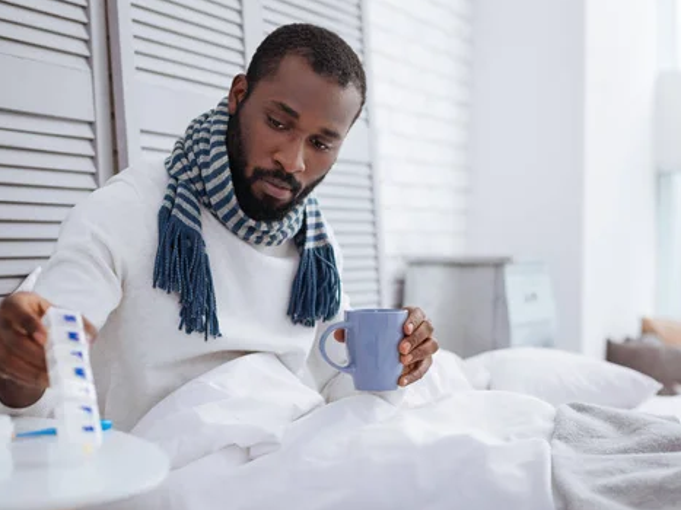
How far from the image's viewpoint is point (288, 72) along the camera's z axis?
1312 mm

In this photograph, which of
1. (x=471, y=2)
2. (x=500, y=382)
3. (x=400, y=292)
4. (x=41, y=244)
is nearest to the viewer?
(x=41, y=244)

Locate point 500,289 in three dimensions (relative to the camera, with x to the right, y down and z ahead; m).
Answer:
(0.53, 0.11, 2.89)

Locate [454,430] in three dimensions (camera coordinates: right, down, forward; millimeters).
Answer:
(149, 231, 1152)

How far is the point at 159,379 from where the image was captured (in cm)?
125

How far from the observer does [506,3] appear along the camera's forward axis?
12.0ft

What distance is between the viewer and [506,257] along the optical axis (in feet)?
9.48

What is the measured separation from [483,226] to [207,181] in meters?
2.54

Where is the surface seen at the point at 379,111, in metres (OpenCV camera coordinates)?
(0.13, -0.48, 2.91)

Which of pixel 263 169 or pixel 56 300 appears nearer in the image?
pixel 56 300

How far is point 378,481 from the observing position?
3.38ft

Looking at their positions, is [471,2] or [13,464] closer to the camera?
[13,464]

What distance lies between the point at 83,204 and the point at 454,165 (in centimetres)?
249

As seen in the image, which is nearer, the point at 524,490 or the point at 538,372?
the point at 524,490

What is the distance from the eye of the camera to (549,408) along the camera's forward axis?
130 centimetres

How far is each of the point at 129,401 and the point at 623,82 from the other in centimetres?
313

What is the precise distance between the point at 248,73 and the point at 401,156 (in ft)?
5.55

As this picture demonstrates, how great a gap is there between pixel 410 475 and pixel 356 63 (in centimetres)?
65

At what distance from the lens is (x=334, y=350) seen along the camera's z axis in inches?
58.8

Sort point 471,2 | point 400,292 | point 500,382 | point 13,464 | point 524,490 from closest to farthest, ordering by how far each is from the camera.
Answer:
point 13,464 → point 524,490 → point 500,382 → point 400,292 → point 471,2

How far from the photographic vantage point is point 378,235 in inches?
103

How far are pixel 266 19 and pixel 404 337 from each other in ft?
3.79

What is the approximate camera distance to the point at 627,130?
3857 millimetres
